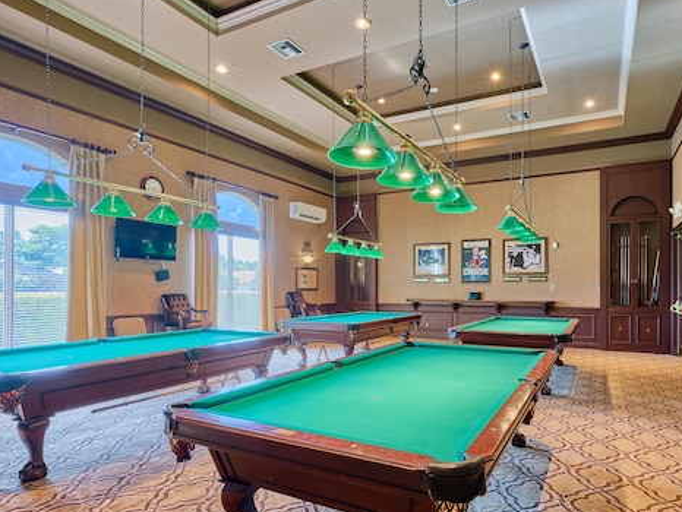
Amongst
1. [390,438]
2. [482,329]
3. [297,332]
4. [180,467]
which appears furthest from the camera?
[297,332]

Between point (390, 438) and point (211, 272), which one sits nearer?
point (390, 438)

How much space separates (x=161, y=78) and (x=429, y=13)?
3.74m

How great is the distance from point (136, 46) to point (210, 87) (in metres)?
1.24

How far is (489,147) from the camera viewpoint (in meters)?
8.98

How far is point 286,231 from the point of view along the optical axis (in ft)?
31.6

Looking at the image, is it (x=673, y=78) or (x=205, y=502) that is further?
(x=673, y=78)

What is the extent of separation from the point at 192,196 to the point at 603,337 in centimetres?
789

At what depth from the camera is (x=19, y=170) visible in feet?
18.7

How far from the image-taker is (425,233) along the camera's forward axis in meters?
10.1

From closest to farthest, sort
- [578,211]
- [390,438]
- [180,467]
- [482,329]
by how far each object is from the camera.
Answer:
[390,438]
[180,467]
[482,329]
[578,211]

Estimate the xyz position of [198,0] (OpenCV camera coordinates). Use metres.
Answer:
(-1.51, -2.72, 5.02)

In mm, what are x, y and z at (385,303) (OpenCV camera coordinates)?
(1101, 1169, 10445)

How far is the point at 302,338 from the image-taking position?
5834mm

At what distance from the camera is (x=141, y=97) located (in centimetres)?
636

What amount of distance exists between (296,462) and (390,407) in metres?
0.59

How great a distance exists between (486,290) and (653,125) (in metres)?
4.20

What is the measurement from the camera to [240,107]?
7565 mm

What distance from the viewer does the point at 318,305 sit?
390 inches

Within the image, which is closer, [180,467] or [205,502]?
[205,502]

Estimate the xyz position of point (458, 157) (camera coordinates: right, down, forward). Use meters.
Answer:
(2.58, -2.12, 9.49)

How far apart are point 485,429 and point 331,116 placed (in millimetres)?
7135

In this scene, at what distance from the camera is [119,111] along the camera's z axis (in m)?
6.59
